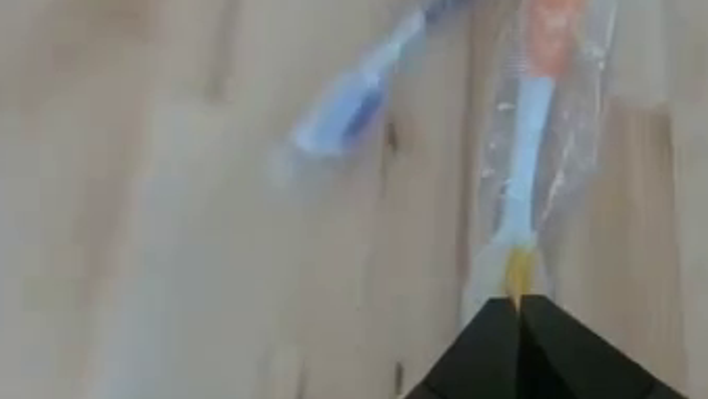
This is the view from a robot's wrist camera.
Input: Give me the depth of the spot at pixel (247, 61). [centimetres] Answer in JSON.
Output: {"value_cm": 21.9}
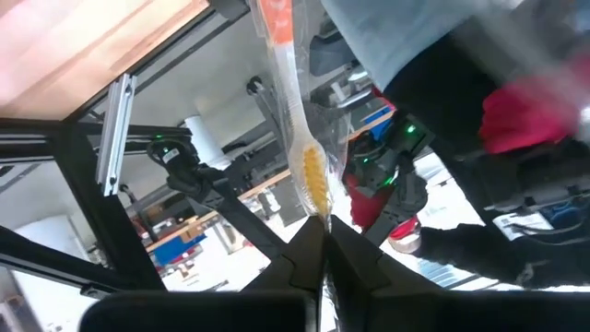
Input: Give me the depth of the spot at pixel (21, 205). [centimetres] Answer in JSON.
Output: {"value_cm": 273.2}
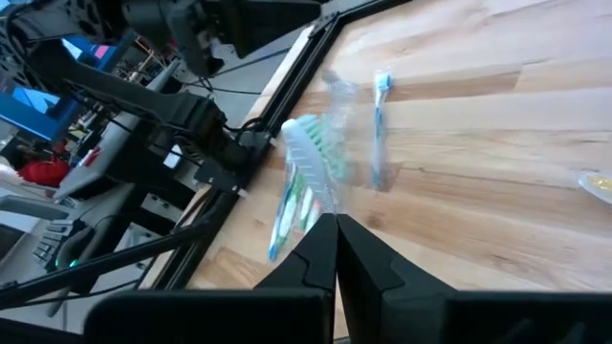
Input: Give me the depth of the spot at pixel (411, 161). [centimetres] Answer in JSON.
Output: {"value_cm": 34.1}
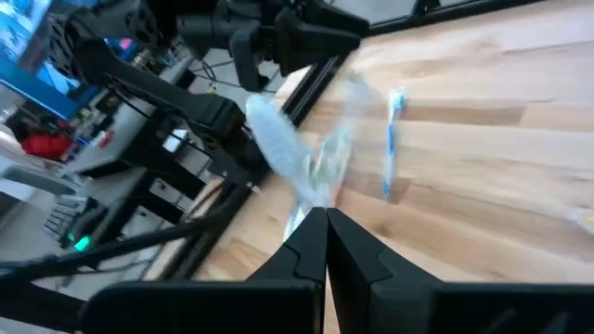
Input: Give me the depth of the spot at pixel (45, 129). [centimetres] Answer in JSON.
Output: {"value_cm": 340.4}
